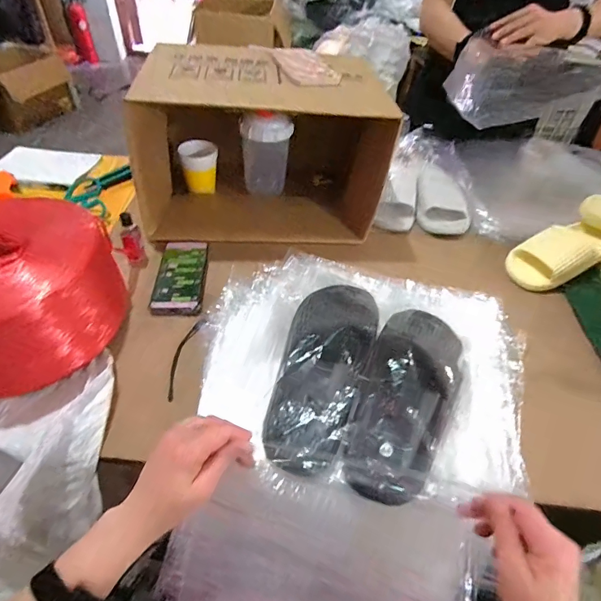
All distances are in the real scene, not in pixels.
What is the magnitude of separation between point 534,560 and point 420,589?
130 mm

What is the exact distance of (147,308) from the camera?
623 millimetres

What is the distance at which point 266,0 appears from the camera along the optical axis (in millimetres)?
2318

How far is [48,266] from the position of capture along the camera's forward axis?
471mm

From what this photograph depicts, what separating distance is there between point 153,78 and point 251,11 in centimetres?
216.8

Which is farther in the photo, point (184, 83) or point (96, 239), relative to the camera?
point (184, 83)

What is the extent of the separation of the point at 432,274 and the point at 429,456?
0.390 meters

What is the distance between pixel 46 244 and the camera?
511mm

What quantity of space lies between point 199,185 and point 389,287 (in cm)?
44.0

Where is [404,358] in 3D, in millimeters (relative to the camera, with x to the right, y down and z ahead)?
(119, 67, 460)

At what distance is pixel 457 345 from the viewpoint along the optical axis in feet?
1.704

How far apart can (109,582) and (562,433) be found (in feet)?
1.860

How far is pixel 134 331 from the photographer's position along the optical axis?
0.602m

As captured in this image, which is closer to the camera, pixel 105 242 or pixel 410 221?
pixel 105 242

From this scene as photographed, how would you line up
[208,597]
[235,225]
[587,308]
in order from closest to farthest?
[208,597], [587,308], [235,225]

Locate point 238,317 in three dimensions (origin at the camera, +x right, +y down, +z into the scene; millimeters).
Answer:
(-88, 24, 562)

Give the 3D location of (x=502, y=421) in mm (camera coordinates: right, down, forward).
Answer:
(260, 156, 515)

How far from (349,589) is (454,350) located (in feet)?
0.969

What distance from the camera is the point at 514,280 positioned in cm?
74.2

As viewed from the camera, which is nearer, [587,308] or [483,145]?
[587,308]

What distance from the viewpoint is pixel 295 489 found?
0.426 meters

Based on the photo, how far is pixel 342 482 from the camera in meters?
0.422

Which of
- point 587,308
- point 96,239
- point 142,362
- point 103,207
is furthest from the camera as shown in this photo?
point 103,207
